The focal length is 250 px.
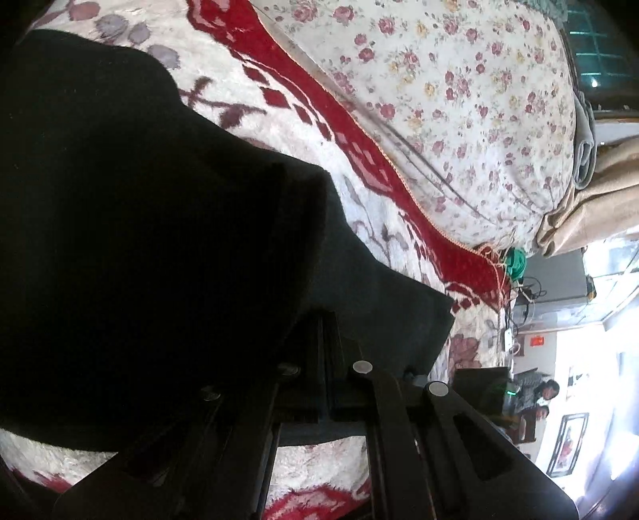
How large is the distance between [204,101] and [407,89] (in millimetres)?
299

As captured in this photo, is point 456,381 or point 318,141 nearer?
point 318,141

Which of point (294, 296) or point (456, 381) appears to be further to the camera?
point (456, 381)

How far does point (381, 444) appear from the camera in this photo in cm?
4.7

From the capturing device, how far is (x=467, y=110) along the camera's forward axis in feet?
1.028

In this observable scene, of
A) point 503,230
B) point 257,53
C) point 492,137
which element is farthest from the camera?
point 503,230

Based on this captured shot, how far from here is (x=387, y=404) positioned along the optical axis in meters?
0.060

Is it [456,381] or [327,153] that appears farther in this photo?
[456,381]

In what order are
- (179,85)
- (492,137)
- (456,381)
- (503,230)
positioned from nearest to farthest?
(179,85)
(456,381)
(492,137)
(503,230)

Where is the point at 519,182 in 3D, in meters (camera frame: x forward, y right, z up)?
(0.450, 0.528, 0.205)

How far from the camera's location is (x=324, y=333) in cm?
10.1

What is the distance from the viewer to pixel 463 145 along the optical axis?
35.4cm

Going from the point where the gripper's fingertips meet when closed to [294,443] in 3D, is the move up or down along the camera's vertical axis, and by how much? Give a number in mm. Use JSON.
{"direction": "down", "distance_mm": 69}

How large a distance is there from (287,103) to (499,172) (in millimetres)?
537

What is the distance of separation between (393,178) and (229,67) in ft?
0.948

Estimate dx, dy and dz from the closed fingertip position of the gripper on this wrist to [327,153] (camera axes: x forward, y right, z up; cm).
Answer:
(7.2, 1.0, 13.0)

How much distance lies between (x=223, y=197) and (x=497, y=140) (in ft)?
1.829

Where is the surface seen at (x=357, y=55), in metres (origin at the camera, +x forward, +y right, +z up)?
(0.233, 0.053, 0.267)

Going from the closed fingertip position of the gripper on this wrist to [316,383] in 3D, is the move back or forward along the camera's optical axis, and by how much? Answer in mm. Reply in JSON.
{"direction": "back", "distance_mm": 56}

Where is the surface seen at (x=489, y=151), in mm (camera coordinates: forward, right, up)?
(390, 371, 236)

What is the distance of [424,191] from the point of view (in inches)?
16.61

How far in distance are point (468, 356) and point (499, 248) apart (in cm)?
36.0

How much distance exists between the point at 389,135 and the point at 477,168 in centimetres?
22.7

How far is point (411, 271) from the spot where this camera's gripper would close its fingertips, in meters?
0.183

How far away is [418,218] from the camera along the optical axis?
0.419 meters

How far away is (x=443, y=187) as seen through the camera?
409mm

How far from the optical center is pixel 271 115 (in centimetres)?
15.6
